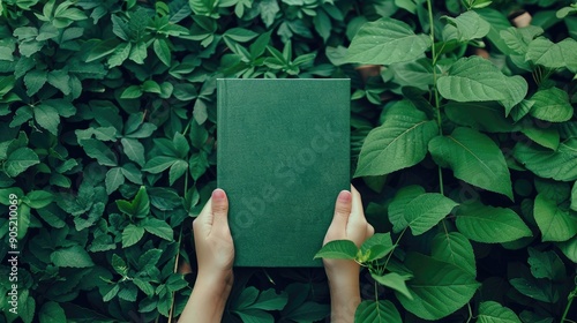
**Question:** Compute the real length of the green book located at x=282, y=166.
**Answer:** 0.220m.

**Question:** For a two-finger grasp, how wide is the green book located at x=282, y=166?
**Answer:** 0.157m.

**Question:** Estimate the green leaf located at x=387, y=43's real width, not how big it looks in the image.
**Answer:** 0.053m.

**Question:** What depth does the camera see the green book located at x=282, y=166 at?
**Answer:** 1.086m.

